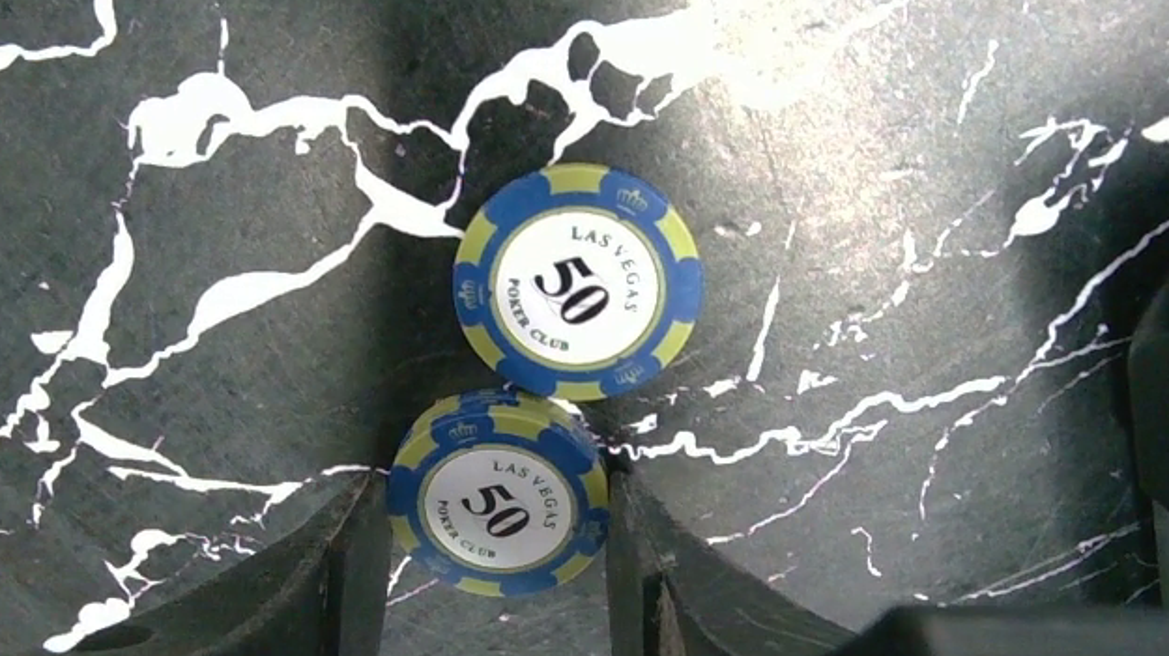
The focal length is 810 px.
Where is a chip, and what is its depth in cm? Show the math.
Position in the image: (577, 271)
Edges: (453, 283), (702, 283)
Size in the image = 702 - 453 = 249 px
Physical size ≈ 3.9 cm
Distance = focal length · physical size / size in the image = 810 · 3.9 / 249 = 12.7 cm
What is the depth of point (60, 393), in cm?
14.7
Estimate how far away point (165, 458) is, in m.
0.153
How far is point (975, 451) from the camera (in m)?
0.145
